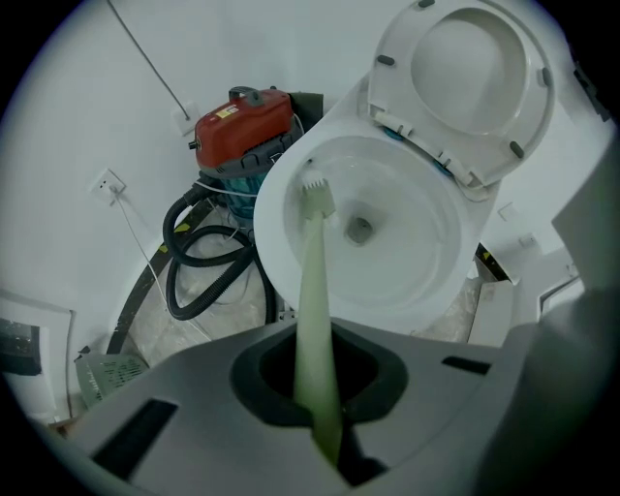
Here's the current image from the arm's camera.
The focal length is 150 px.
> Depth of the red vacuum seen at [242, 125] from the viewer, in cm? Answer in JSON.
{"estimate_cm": 25.1}
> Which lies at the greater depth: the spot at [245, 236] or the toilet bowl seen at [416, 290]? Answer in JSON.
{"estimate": "spot at [245, 236]"}
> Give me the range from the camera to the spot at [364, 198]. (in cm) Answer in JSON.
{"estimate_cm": 37.3}
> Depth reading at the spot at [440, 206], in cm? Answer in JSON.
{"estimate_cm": 24.9}
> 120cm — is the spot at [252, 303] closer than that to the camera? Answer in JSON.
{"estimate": true}
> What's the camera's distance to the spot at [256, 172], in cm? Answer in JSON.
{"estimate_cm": 31.7}
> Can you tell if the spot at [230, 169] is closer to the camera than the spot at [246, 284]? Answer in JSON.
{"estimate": true}
